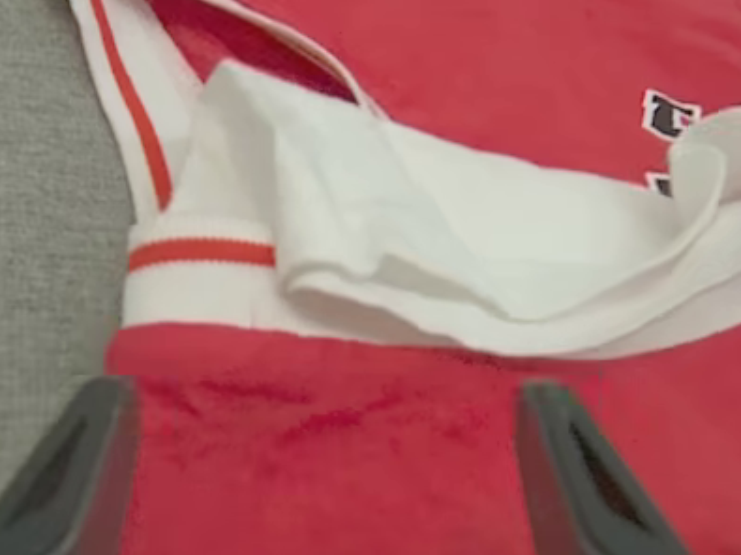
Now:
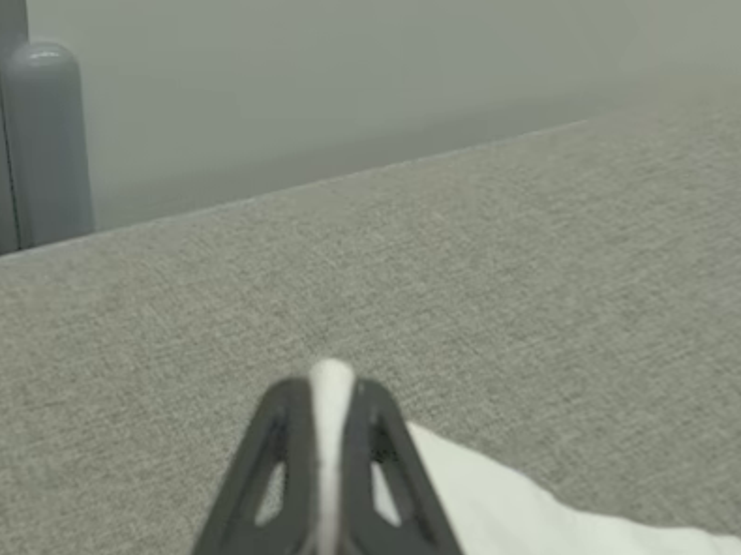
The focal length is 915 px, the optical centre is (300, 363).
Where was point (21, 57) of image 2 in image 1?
out of view
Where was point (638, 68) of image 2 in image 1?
hidden
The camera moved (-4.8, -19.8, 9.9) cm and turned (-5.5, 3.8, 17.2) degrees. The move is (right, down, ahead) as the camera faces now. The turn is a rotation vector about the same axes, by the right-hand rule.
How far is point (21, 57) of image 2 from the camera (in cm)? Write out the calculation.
Match in image 1: out of view, so can't triangulate
Estimated depth ≈ 47.9 cm
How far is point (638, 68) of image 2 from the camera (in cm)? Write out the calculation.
Match in image 1: hidden, so can't triangulate
Estimated depth ≈ 75.7 cm
